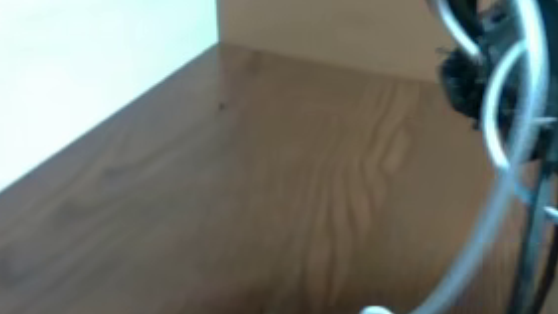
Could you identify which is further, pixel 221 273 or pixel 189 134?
pixel 189 134

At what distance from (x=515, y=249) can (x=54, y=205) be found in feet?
1.47

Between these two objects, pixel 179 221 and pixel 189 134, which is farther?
pixel 189 134

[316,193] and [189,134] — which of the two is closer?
[316,193]

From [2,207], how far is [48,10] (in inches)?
7.80

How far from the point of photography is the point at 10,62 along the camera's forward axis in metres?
0.68

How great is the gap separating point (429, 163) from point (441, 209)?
0.10 metres

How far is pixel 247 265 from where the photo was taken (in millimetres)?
593

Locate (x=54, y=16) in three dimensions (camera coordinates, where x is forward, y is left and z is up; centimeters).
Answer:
(71.8, 22.0, 14.2)

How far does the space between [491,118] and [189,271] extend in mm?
445

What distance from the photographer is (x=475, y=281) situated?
564mm

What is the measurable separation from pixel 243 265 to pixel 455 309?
0.19 m

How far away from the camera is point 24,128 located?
2.334 feet

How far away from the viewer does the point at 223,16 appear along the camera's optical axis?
1.03 meters

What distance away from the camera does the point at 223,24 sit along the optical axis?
103.9 cm

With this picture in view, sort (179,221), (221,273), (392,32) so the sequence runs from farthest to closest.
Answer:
(392,32) → (179,221) → (221,273)

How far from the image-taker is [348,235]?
2.061 ft

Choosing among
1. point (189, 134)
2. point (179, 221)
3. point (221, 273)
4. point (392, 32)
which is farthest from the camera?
point (392, 32)

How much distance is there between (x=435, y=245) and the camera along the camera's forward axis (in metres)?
0.61

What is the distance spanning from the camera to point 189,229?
639 mm

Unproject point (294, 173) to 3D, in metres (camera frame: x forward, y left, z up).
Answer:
(0.728, -0.021, -0.019)

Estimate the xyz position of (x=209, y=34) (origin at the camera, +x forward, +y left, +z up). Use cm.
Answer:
(102.5, 9.8, 18.5)

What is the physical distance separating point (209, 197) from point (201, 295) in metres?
0.14
